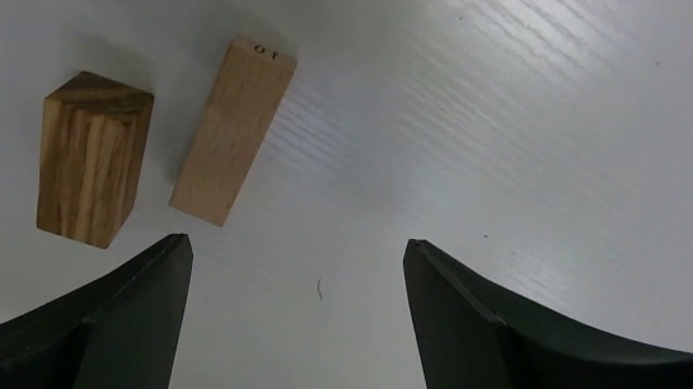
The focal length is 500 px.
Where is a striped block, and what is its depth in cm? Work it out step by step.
Location: (93, 158)
Edge pixels: (73, 239), (103, 77)
Apparent span = √((103 − 73)² + (239 − 77)²) = 165 px
True span ≈ 6.5 cm
Depth = focal length × true span / apparent span = 500 × 6.5 / 165 = 19.7 cm
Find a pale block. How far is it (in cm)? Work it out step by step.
Location: (234, 129)
Edge pixels: (201, 118), (261, 143)
Apparent span = √((261 − 201)² + (143 − 118)²) = 65 px
True span ≈ 2.4 cm
Depth = focal length × true span / apparent span = 500 × 2.4 / 65 = 18.5 cm
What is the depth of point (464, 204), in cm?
21.0
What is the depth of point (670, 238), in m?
0.21
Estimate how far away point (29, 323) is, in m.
0.08
